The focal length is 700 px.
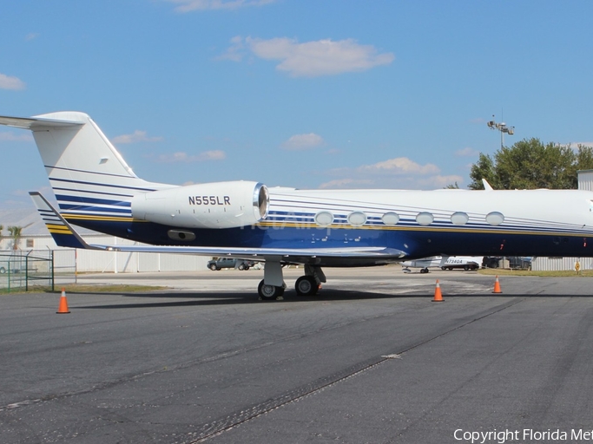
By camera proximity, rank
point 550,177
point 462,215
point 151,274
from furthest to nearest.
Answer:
point 550,177 → point 151,274 → point 462,215

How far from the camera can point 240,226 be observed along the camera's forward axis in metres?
22.0

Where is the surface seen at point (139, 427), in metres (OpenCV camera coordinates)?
(-1.40, 1.82, 6.21)

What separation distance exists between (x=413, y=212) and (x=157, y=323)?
30.7 feet

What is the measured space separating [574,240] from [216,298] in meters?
11.4

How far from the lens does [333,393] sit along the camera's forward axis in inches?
295

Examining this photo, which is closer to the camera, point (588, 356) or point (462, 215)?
point (588, 356)

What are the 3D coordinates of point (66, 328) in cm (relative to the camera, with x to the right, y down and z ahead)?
(-473, 219, 1440)

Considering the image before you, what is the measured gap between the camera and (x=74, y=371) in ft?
30.1

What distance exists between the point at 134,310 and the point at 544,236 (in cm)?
1213

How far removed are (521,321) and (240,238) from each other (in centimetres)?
1040

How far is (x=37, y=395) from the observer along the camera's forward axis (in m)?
7.70

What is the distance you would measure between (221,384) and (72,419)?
2000 mm

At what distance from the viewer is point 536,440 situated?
5553 mm

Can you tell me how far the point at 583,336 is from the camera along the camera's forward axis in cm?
1171

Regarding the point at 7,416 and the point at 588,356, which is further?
the point at 588,356

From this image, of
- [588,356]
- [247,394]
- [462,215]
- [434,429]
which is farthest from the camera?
[462,215]

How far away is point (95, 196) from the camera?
2280 centimetres

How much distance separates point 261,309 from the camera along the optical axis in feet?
59.6

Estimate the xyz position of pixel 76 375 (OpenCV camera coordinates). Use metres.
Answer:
(-2.77, 1.95, 8.85)

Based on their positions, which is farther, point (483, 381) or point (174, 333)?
point (174, 333)

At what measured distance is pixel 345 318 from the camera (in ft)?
50.2

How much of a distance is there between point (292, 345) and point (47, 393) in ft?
14.4
